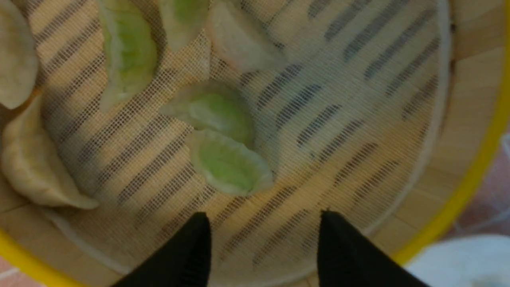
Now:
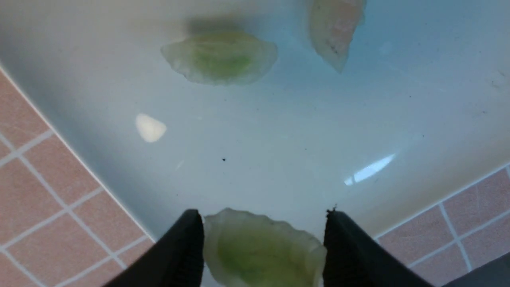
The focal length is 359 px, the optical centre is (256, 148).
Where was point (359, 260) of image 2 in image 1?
on the gripper
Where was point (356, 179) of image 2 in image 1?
out of view
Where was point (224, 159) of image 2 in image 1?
out of view
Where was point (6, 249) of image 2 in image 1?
out of view
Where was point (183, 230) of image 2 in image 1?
on the gripper
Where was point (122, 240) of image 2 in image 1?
out of view
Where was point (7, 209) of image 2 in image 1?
out of view
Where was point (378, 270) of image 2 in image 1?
on the gripper
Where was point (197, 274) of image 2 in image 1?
on the gripper
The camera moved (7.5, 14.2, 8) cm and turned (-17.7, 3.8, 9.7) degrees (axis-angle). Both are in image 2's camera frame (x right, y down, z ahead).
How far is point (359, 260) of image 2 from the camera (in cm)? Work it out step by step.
Match in image 1: it moves with the camera, so can't triangulate
Estimated depth ~ 8.4 cm
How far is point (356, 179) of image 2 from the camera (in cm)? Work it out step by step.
Match in image 1: out of view, so can't triangulate
Estimated depth ~ 21.5 cm
